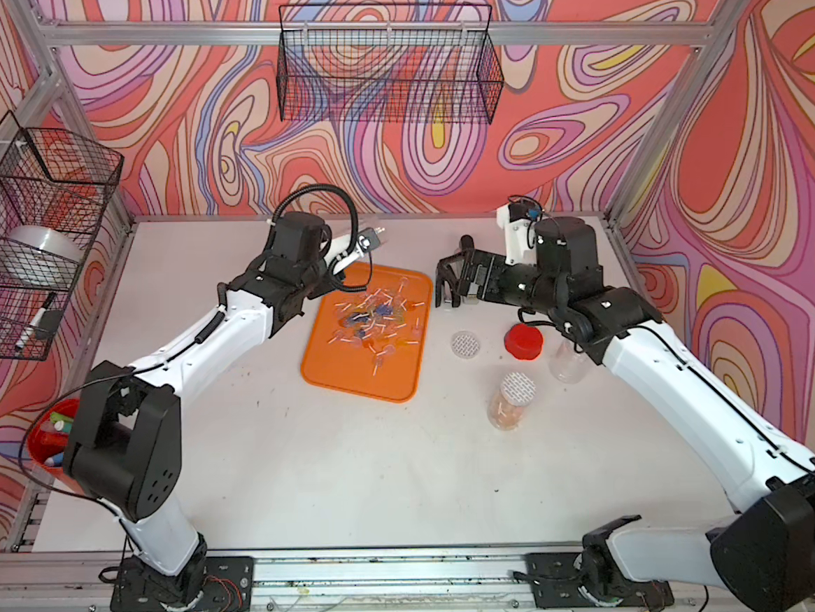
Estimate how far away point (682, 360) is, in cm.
50.0
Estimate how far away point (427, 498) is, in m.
0.827
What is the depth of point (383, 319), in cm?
103.0
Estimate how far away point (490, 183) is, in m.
1.199
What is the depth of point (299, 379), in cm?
96.0
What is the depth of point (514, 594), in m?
0.745
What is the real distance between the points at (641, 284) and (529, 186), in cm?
33.1
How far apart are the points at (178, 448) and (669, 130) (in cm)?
110.2
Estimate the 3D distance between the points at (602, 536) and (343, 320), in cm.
55.4
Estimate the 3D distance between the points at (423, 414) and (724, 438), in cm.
52.6
